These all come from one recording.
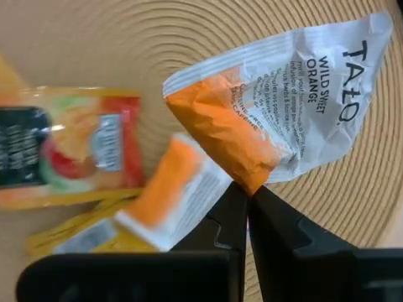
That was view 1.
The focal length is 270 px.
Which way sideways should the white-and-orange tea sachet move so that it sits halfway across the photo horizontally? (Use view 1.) left
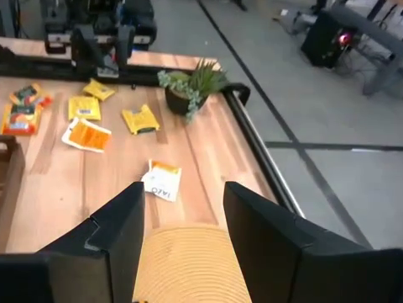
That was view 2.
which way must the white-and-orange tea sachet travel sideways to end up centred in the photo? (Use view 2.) right
